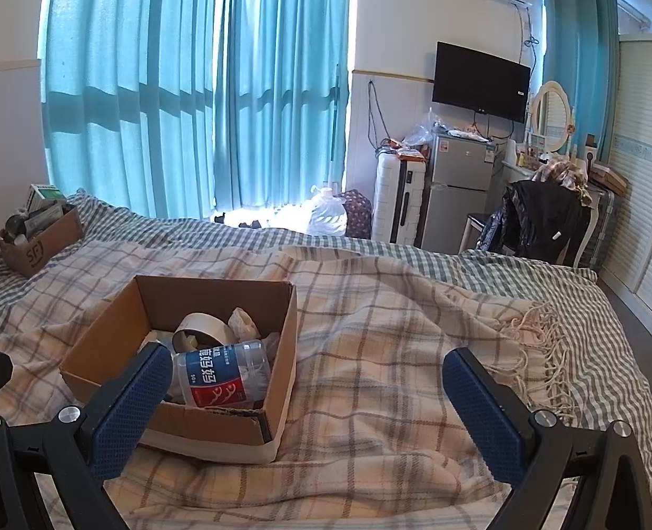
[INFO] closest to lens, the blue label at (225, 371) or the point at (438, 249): the blue label at (225, 371)
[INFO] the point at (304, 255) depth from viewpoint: 58.8 cm
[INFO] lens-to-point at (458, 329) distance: 42.5 cm
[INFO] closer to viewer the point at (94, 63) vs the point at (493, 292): the point at (493, 292)
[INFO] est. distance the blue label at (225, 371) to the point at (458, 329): 31.4 cm
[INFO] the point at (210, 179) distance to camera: 220.6 cm
